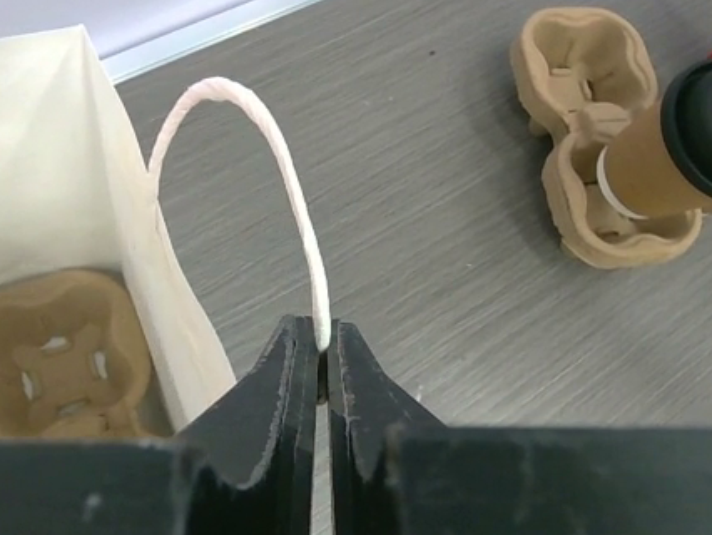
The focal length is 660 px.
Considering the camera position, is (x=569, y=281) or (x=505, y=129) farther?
(x=505, y=129)

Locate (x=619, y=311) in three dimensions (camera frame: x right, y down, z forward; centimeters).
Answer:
(20.5, 3.4, 51.7)

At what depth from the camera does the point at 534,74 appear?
0.50m

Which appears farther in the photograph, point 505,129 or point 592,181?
point 505,129

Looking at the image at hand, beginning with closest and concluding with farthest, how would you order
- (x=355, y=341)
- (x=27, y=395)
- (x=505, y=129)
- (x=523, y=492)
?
(x=523, y=492)
(x=355, y=341)
(x=27, y=395)
(x=505, y=129)

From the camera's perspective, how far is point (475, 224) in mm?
521

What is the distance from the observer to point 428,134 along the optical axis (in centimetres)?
54.0

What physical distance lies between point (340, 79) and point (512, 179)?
165mm

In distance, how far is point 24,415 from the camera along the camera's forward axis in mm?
367

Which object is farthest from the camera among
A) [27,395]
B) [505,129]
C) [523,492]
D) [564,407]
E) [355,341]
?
[505,129]

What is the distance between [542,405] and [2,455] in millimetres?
482

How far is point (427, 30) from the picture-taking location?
57.5cm

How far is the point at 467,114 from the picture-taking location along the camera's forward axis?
1.816 ft

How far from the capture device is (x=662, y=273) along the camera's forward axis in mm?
535

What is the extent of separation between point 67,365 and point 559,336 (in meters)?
0.34

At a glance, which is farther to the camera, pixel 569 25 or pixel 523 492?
pixel 569 25

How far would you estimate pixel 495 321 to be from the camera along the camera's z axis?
497mm

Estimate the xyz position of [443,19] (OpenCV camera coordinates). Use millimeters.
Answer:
(78, -222, 583)

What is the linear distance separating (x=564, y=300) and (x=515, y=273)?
0.139 feet

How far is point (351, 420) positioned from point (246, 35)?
51.1 centimetres

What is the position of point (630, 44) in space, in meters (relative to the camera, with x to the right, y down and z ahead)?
(0.220, -0.179, 0.527)

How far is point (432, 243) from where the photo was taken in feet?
1.67

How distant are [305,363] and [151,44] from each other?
0.48 meters
